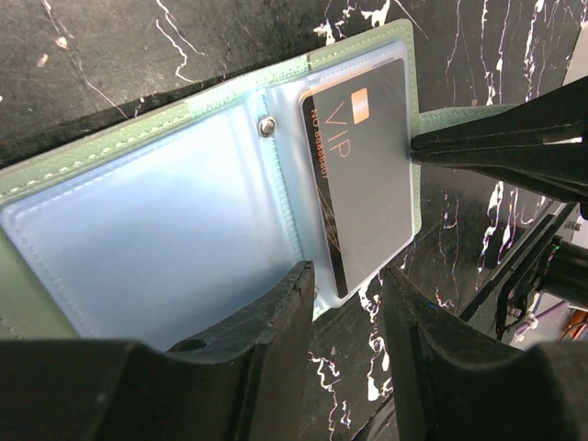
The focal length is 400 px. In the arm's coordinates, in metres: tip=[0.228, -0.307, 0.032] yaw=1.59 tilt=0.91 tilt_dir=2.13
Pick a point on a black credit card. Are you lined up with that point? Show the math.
Black credit card: pixel (356, 114)
Where the gripper would land if lowered straight down: (329, 263)
Gap right in the picture: about 0.014 m
Gap up in the picture: about 0.055 m
Picture right, in the arm's axes = (cos(yaw), sin(yaw)) = (cos(1.59), sin(1.59)) = (-0.019, 1.000)
Picture up, in the arm's axes = (-sin(yaw), cos(yaw)) = (-1.000, -0.019)
Move = gap right * picture right + gap up * picture up = 0.014 * (-0.019, 1.000) + 0.055 * (-1.000, -0.019) = (-0.055, 0.013) m
New position = tip + move = (0.228, -0.307) + (-0.055, 0.013) = (0.173, -0.294) m
Distance to move = sqrt((-0.055)^2 + 0.013^2) = 0.057 m
Lined up (within 0.02 m)? 0.057 >= 0.02, so no
